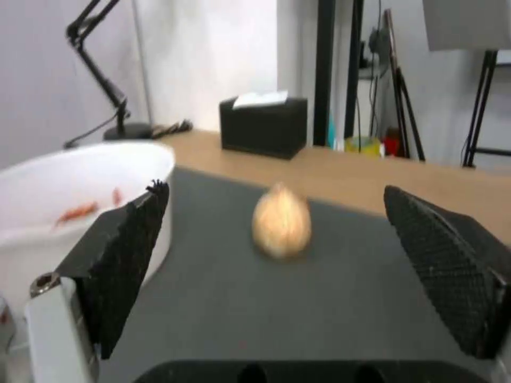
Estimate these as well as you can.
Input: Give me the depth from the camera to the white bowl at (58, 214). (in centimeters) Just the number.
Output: 36.3
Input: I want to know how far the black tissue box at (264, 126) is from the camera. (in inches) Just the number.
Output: 24.0
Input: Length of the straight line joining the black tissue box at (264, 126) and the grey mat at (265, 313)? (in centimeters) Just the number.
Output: 40.3
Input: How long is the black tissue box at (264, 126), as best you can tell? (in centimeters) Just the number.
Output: 22.0
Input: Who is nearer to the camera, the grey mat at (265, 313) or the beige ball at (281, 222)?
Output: grey mat
